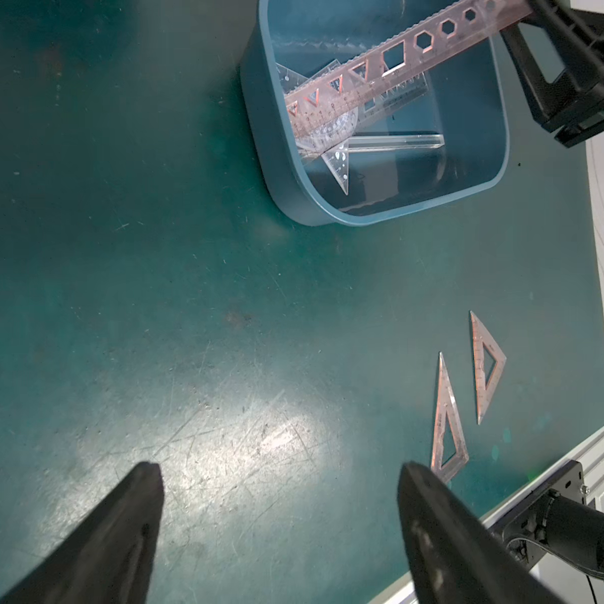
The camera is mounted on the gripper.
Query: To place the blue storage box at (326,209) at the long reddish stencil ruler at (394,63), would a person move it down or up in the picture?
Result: up
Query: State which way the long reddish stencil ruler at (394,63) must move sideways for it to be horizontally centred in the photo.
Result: left
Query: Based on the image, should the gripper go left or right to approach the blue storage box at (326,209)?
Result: right
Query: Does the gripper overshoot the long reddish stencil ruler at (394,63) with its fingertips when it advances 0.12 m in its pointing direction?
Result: no
